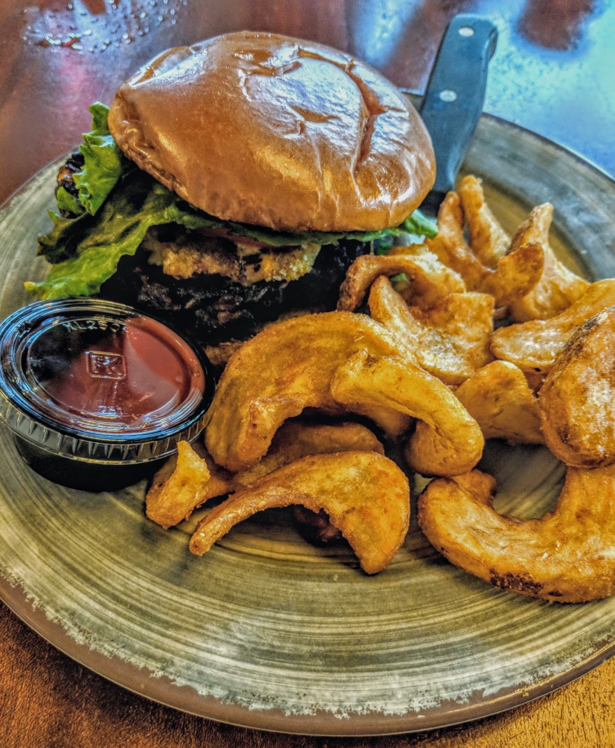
Held next to each other, which is bigger, the cheeseburger at (236, 184) or the sesame-free brioche bun at (277, 134)?
Answer: The cheeseburger
In this image, which is closer: the sesame-free brioche bun at (277, 134) or the knife at (456, 97)?
Answer: The sesame-free brioche bun
Determine whether the knife at (456, 97) is wider than 0.01 m.
Answer: Yes
how far the knife at (456, 97) from the green lettuce leaf at (138, 211)
Answer: ~0.153 m
